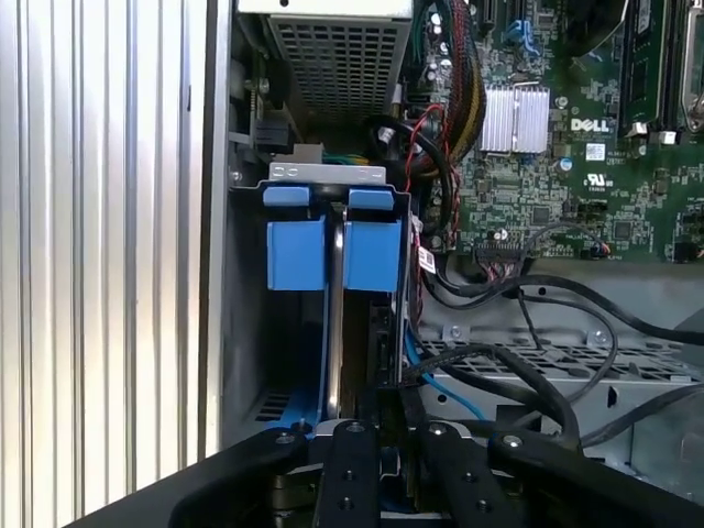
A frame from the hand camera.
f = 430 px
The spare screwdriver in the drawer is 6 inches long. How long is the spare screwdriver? 6 inches
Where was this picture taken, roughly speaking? Inside an open computer case
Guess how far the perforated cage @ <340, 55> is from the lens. 18.1 cm.
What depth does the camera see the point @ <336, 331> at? Close to 17.2 cm.
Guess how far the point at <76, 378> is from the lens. It's roughly 32.9 cm from the lens.
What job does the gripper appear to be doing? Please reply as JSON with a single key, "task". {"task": "working on the drive bay of an open desktop computer"}
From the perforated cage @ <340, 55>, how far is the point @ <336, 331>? It's about 11.6 cm.
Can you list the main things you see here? Green circuit board, silver heatsink, cables, blue plastic tabs, metal casing, black gripper
